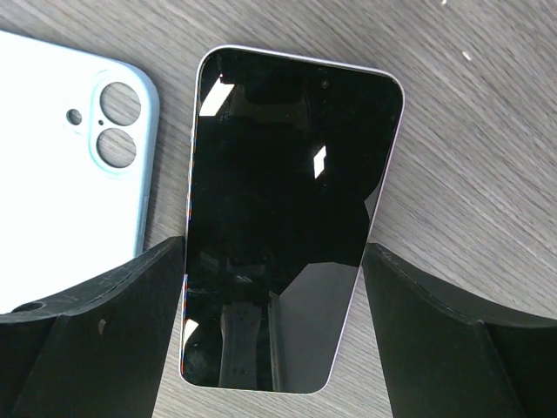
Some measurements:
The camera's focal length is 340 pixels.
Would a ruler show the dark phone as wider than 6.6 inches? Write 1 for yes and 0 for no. 0
